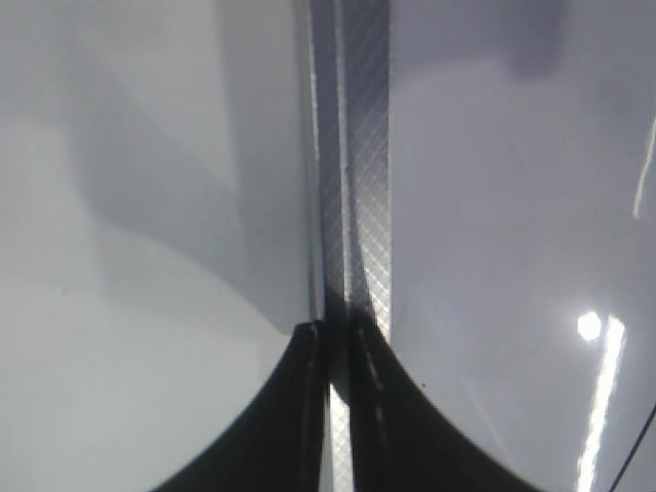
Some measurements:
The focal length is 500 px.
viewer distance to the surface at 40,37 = 0.099 m.
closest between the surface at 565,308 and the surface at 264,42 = The surface at 264,42.
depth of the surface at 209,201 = 0.116 m.
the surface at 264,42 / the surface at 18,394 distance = 0.106 m.
